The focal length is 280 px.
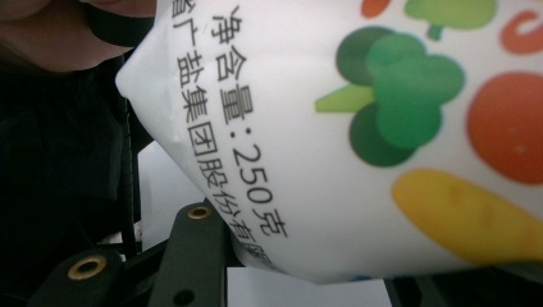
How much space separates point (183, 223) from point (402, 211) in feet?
0.196

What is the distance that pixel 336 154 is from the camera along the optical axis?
1.91 inches

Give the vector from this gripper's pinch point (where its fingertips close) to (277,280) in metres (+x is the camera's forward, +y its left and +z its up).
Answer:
(0.059, 0.005, -0.072)

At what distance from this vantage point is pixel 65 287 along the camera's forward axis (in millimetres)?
61

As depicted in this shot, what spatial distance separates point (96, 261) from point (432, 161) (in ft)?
0.259

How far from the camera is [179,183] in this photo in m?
0.301

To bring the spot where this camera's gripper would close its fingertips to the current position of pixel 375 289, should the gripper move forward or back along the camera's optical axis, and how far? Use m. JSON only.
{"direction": "forward", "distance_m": 0.030}

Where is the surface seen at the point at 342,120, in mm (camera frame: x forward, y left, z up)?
(47, -12, 5)

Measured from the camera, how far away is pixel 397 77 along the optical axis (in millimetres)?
42

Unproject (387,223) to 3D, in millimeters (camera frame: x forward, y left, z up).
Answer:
(49, -21, -12)

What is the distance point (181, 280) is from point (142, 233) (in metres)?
0.248

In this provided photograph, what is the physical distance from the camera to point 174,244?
0.073 meters

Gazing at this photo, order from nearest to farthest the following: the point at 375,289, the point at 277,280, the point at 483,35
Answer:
the point at 483,35
the point at 375,289
the point at 277,280

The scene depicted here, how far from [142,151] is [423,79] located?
1.383 feet

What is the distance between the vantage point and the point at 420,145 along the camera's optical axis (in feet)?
0.141

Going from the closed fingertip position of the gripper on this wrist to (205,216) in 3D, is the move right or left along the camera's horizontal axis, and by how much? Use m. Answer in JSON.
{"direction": "left", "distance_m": 0.029}

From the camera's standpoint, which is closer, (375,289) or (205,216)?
(205,216)

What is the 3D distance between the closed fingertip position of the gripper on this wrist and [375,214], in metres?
0.064

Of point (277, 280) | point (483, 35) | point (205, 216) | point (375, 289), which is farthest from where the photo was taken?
point (277, 280)

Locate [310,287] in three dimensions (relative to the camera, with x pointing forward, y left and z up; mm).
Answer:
(159, -23, -77)

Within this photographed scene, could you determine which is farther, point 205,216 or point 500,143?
point 205,216

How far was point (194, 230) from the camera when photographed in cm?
7.8

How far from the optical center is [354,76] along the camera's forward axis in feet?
0.147

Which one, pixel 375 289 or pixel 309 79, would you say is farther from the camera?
pixel 375 289

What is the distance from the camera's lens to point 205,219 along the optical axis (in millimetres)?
83
